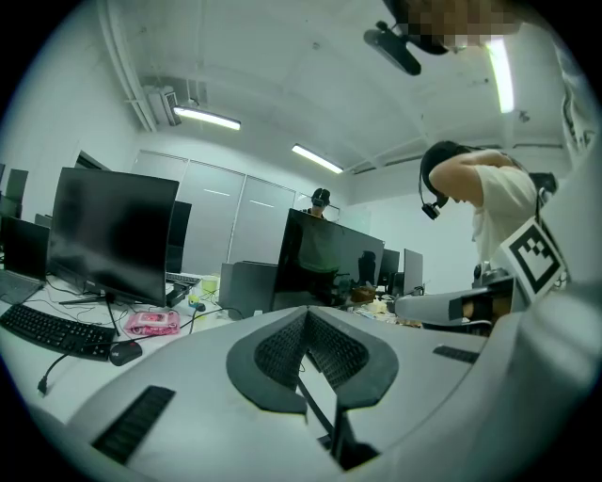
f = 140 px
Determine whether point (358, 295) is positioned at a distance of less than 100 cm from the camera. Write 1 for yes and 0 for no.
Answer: 1
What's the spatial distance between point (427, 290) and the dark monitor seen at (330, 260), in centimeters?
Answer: My estimate is 266.3 cm.
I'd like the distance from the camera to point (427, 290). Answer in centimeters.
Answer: Roughly 195.9 cm from the viewpoint.
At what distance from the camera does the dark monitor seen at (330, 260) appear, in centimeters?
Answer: Estimated at 53.7 cm.
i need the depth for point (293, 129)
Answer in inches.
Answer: Its depth is about 105.8 in.
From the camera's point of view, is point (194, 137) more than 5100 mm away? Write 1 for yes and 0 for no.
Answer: 0
